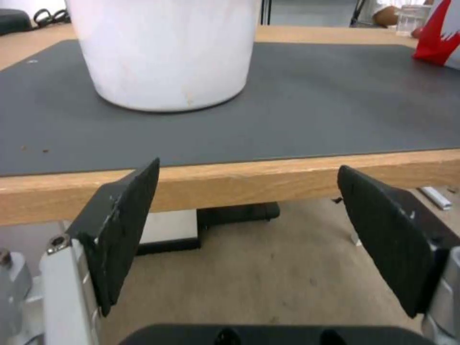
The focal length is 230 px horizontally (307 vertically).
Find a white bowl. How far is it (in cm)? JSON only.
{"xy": [167, 52], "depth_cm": 22.1}
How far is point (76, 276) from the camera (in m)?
0.068
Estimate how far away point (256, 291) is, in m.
1.005
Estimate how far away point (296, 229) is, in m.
1.264
